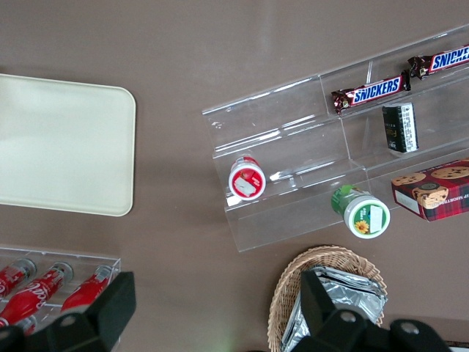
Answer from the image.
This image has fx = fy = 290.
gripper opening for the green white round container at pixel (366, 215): 0.048 meters
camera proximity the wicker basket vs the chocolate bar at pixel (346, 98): the chocolate bar
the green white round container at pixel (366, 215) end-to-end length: 0.087 meters
